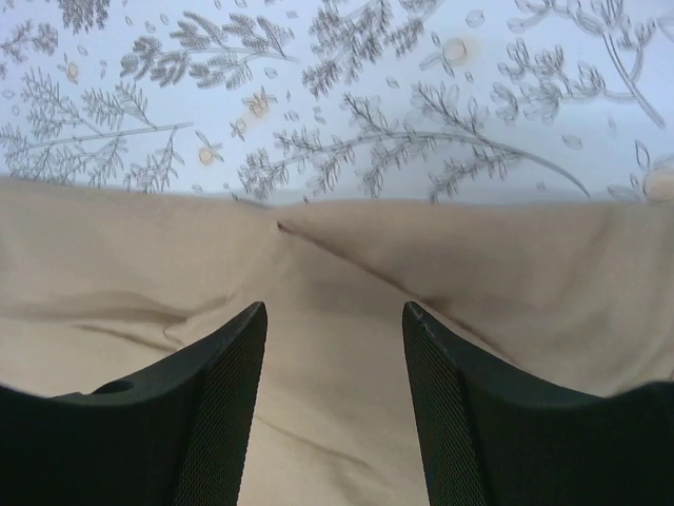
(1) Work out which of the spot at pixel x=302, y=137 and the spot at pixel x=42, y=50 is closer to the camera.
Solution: spot at pixel x=302, y=137
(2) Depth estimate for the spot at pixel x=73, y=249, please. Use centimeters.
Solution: 27.8
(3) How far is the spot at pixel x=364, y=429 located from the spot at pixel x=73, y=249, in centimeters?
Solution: 22.5
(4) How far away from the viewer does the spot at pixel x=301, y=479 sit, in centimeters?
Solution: 24.6
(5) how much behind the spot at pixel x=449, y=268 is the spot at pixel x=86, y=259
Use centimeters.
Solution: 10.8
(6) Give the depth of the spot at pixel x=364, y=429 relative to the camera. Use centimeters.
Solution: 21.8
